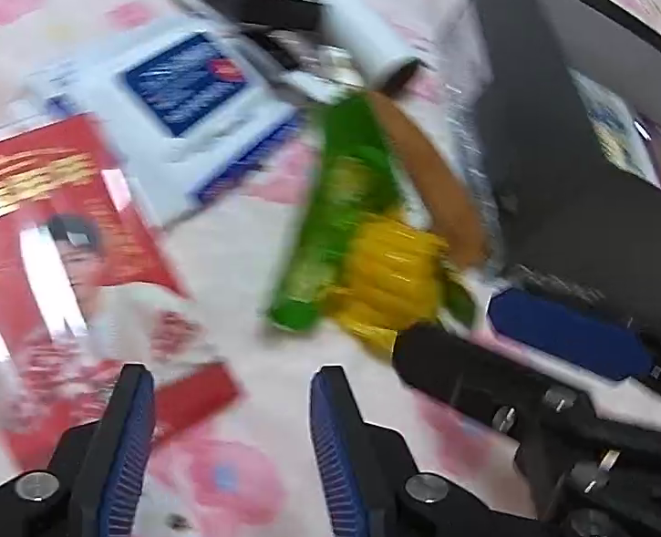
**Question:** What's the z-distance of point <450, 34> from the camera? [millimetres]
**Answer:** Seen from the camera, point <450, 34> lies at a depth of 398 millimetres.

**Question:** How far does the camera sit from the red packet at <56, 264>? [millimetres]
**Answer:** Measured from the camera, the red packet at <56, 264> is 187 millimetres away.

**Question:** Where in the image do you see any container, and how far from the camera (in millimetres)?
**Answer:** <622, 173>, 228 millimetres

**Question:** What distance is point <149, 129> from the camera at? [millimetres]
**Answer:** Point <149, 129> has a depth from the camera of 235 millimetres.

